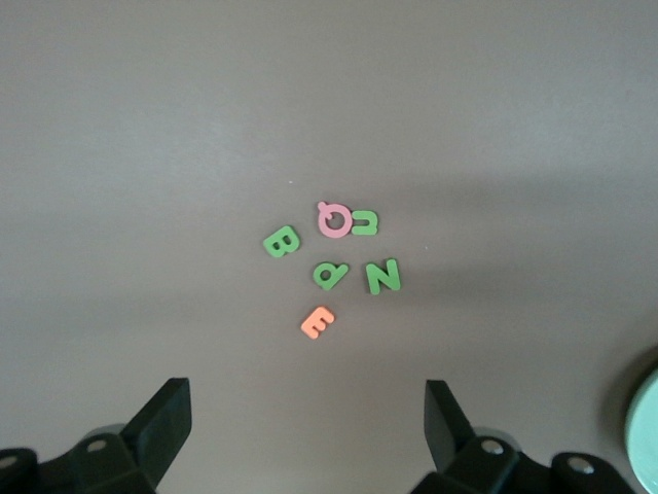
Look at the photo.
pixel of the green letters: [339, 271]
